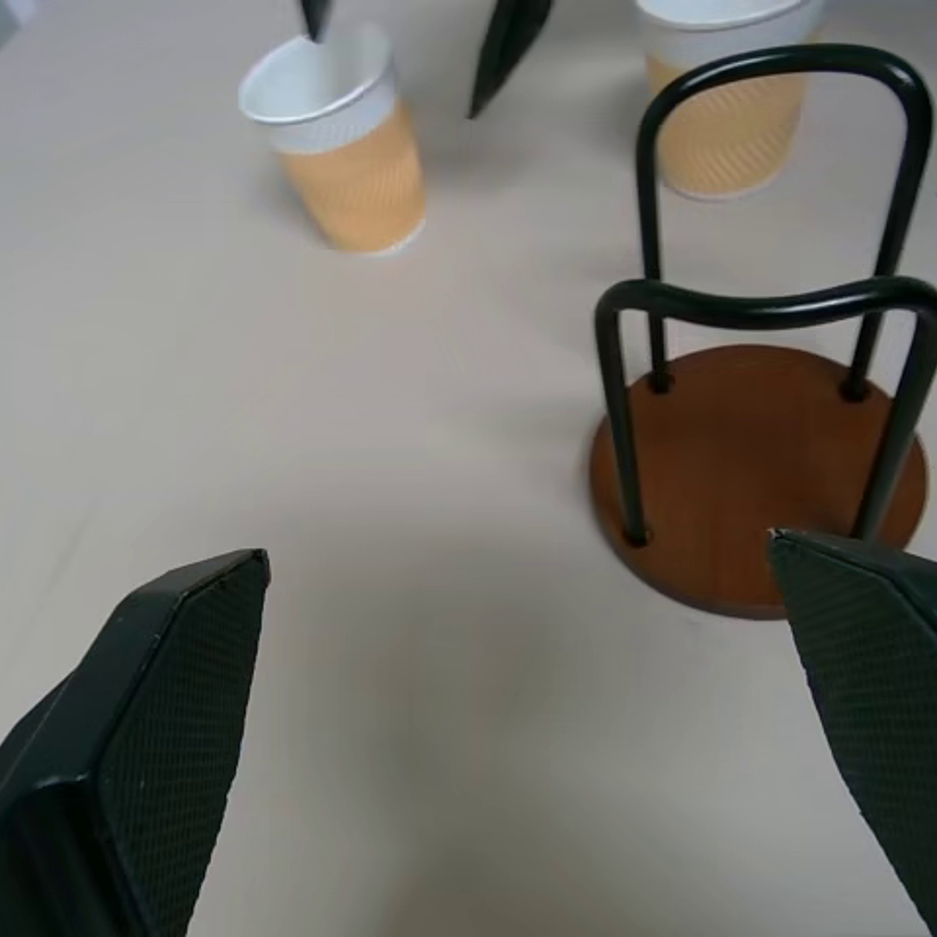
### How long do you think the paper cup @ (358, 155) is? In centimeters, please. Answer in a sentence.
That's around 10.0 cm.

### What's the minimum gripper opening that fits around the paper cup @ (358, 155)? In centimeters, please. Answer in a sentence.
It measures about 5.8 cm.

### Estimate depth: the paper cup @ (358, 155). In centimeters, please. Tell me briefly.
Roughly 33.2 cm.

